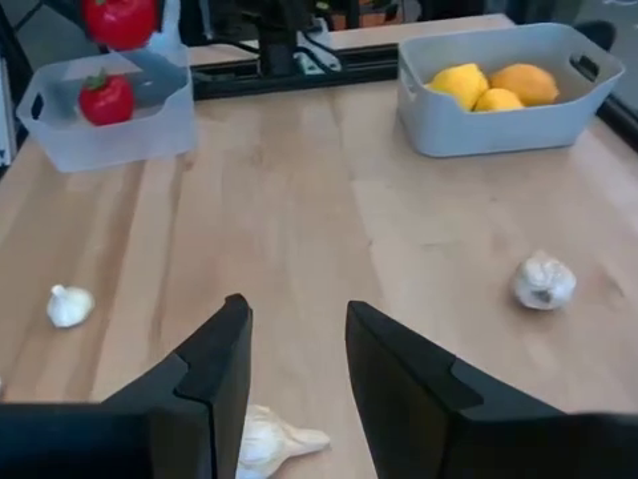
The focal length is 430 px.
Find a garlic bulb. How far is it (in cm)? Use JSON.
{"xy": [545, 281], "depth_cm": 31.5}
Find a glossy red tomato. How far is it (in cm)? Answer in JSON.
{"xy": [120, 19], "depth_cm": 37.6}
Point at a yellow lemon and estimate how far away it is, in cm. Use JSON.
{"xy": [460, 80], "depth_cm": 49.1}
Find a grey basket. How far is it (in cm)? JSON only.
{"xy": [451, 132], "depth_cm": 44.6}
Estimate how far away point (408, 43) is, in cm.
50.2
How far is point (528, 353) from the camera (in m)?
0.31
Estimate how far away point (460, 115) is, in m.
0.43
